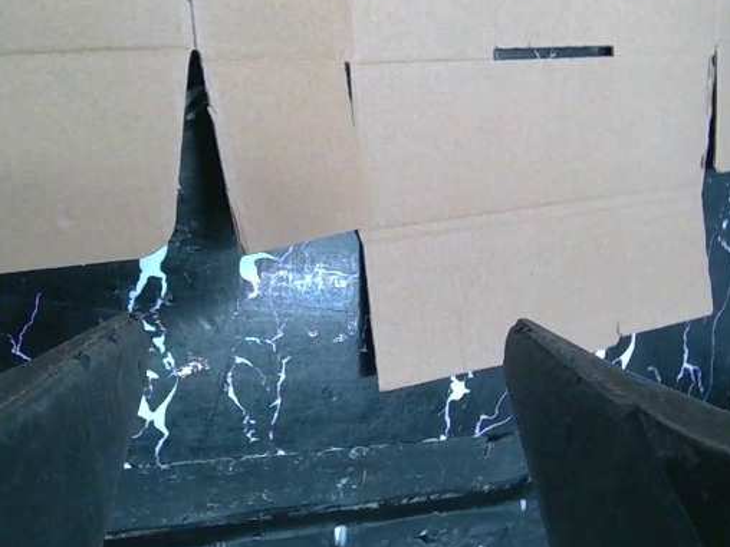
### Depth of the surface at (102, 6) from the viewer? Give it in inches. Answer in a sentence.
The depth at the surface at (102, 6) is 6.9 inches.

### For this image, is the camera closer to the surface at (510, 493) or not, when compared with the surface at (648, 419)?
no

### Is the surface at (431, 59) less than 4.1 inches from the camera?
no

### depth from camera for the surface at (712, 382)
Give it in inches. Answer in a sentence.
The surface at (712, 382) sits 13.5 inches from the camera.

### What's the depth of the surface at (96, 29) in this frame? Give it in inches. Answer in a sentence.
Looking through the camera, the surface at (96, 29) is about 6.9 inches away.

